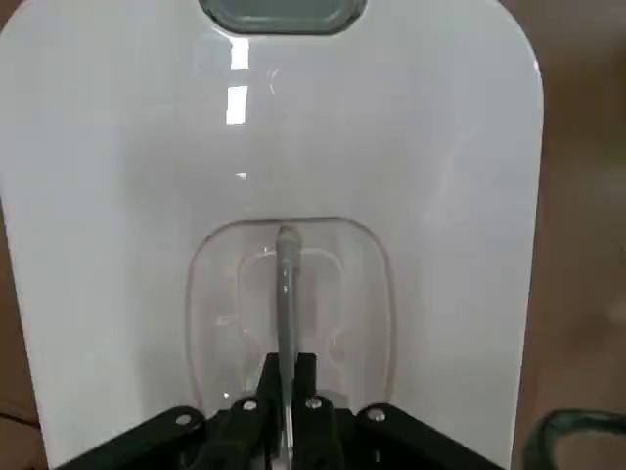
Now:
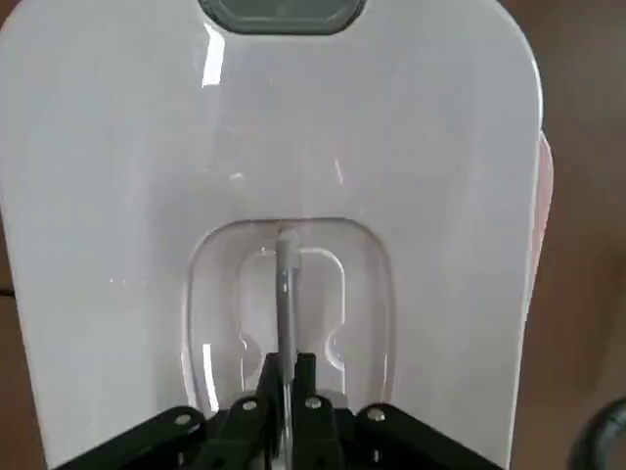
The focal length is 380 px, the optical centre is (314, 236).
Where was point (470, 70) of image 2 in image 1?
hidden
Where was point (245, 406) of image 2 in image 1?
on the gripper
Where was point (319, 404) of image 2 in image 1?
on the gripper
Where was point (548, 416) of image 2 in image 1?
out of view
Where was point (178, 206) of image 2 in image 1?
out of view
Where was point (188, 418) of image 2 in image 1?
on the gripper
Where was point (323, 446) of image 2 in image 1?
on the gripper
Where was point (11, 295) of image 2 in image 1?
hidden
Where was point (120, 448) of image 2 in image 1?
on the gripper
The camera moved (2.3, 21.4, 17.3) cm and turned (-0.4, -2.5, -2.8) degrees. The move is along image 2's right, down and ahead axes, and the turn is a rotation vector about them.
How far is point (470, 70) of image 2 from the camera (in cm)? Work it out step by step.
In image 1: hidden, so can't triangulate
Depth by eye ≈ 15.1 cm
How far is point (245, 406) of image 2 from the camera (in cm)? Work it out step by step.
In image 1: it moves with the camera, so can't triangulate
Depth by eye ≈ 10.7 cm
